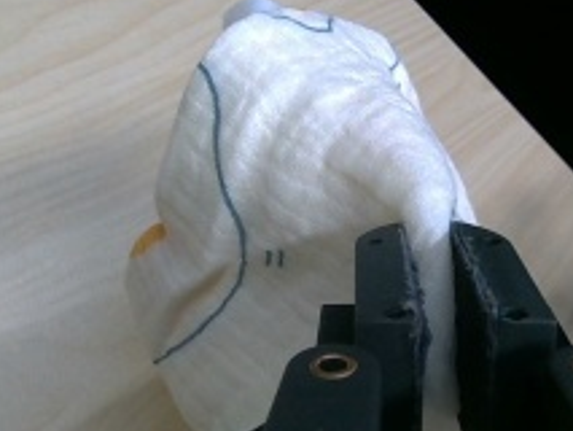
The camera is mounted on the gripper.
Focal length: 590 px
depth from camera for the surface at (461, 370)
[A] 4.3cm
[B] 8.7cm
B

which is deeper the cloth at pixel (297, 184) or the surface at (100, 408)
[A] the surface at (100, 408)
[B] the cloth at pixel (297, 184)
A

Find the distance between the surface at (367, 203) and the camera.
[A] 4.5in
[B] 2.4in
A

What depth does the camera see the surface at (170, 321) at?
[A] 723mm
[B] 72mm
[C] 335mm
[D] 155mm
D

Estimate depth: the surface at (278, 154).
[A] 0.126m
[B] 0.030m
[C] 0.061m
A

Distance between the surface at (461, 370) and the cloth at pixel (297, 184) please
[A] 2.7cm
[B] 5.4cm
B

